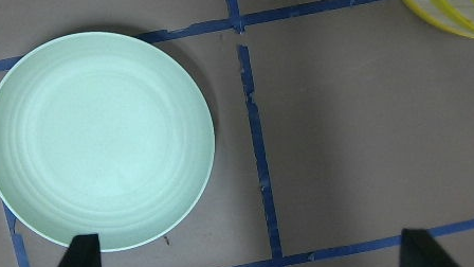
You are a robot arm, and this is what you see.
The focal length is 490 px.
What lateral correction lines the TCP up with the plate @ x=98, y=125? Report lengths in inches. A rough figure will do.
4 inches left.
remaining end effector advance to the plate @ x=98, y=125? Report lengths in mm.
289 millimeters.
